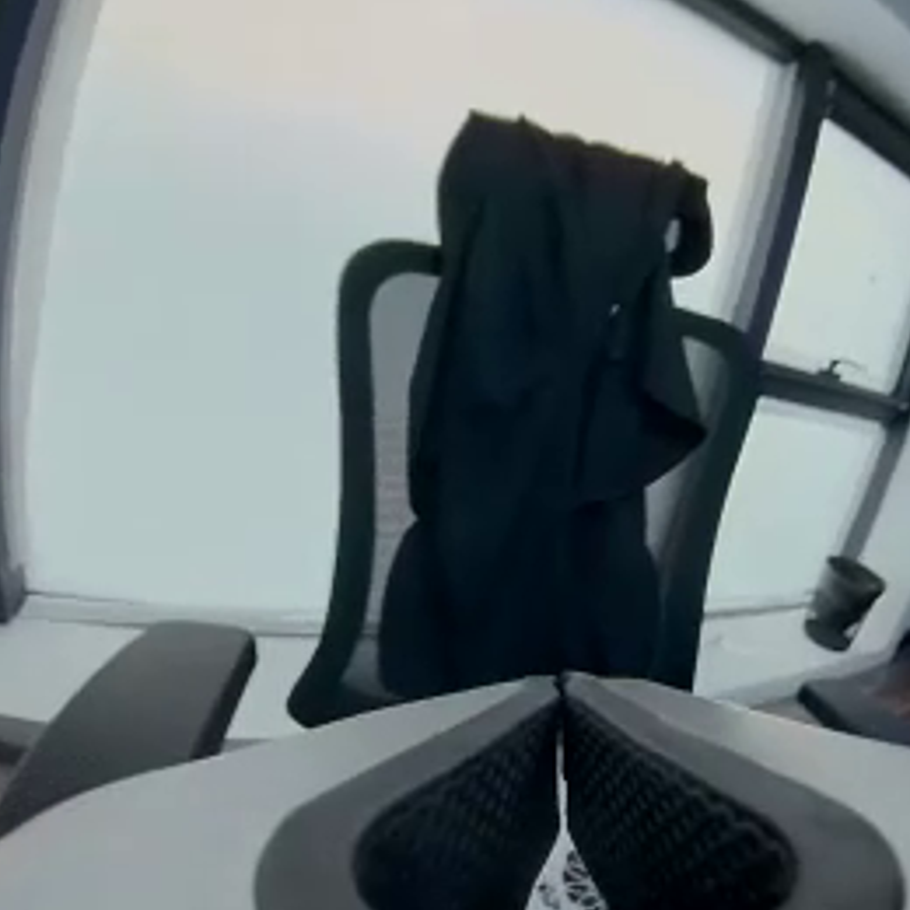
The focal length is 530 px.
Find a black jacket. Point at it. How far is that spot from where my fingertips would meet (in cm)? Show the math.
Where the fingertips would meet: pixel (569, 659), depth ≈ 11.0 cm
Black jacket: pixel (551, 400), depth ≈ 54.6 cm
Ahead = object depth - fingertip depth = 54.6 - 11.0 = 43.6 cm
Right of the fingertips ≈ 1.0 cm
Down from the fingertips ≈ -6.9 cm
Straight-line distance = √(ahead² + right² + down²) = √(43.6² + 1.0² + (-6.9)²) = 44.2 cm
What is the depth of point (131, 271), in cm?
82.1
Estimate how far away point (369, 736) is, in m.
0.082
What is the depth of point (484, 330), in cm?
53.0
